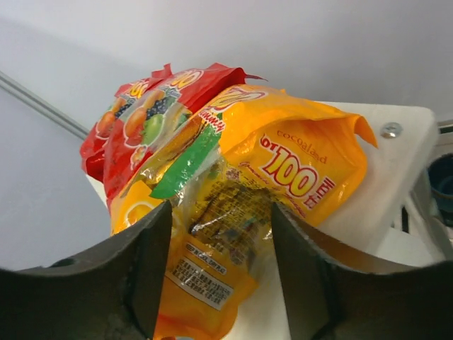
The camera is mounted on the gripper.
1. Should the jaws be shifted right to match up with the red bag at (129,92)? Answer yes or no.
no
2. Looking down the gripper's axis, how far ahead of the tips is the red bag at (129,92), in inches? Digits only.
9.2
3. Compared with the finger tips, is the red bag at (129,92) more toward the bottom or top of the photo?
top
